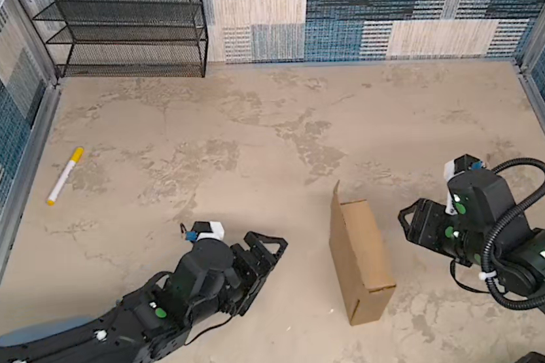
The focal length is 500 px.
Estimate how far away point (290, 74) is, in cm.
122.9
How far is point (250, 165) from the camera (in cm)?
105.9
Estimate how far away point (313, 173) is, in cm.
103.8
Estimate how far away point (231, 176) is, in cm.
103.9
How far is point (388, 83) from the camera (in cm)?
121.3
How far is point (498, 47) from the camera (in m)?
1.266
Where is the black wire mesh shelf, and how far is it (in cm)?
(107, 2), 112.6 cm
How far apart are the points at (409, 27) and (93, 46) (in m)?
0.778
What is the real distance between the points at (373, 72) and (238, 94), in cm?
34.3
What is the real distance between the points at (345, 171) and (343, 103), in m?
0.187
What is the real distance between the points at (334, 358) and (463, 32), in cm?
82.5
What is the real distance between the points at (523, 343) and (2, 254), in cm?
96.0
